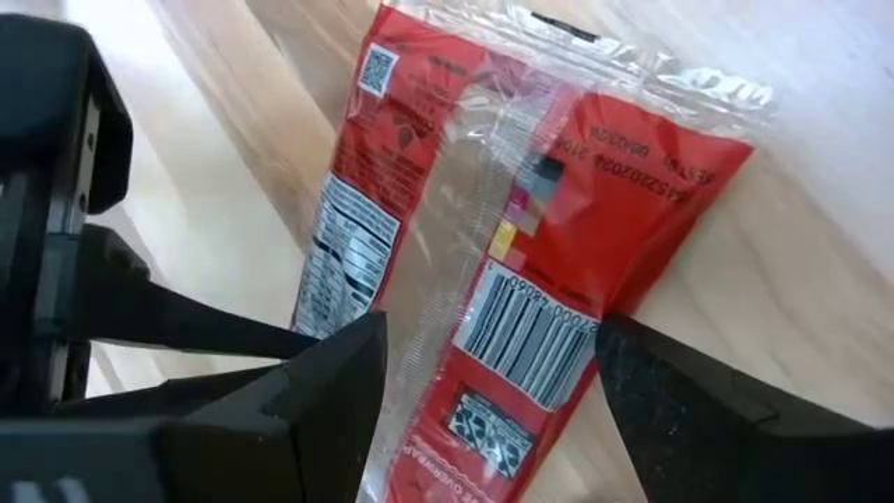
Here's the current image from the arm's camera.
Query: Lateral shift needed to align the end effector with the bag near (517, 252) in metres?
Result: 0.007 right
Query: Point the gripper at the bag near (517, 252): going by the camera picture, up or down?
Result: up
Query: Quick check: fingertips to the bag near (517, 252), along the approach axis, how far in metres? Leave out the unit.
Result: 0.010
